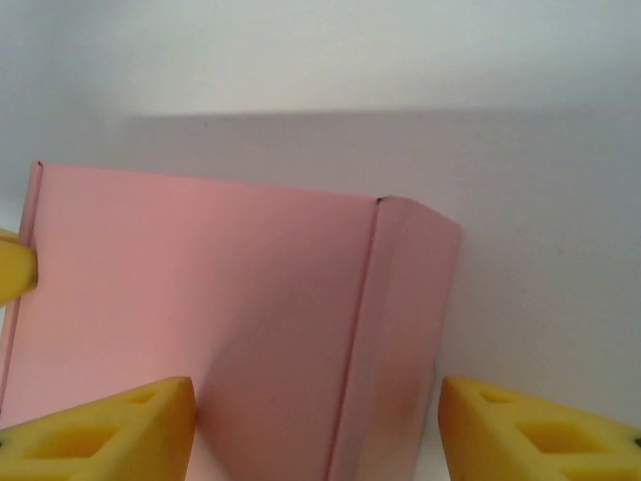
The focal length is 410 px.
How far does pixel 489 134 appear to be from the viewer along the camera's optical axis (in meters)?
0.103

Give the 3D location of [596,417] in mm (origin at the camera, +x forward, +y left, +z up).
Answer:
(72, -49, -31)

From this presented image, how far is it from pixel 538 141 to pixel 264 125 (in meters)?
0.089

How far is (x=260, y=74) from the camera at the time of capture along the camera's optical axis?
15.0cm

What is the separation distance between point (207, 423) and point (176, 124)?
0.424 feet

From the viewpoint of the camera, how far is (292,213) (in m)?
0.085

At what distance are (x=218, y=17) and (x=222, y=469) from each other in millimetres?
164

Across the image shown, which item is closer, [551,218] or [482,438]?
[482,438]

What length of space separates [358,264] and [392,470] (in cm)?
5.1

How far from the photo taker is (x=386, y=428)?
0.272ft

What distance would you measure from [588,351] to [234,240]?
81 millimetres

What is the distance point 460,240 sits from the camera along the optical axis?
10.5cm

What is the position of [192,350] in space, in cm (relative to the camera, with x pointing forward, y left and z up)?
(9.7, 3.0, -2.6)

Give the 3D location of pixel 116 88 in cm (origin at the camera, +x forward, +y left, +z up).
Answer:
(20.6, 10.5, 7.8)

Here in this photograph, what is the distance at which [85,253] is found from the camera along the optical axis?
133mm

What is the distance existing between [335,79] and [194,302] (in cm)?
8.2

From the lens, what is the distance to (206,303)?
96 mm

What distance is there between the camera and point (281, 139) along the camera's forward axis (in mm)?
141

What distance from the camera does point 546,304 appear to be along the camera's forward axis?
9.3cm

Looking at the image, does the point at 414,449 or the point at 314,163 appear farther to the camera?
the point at 314,163

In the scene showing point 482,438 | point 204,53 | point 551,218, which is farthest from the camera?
point 204,53

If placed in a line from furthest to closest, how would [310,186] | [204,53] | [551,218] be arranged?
[204,53] → [310,186] → [551,218]

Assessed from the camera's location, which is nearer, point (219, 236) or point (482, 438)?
point (482, 438)
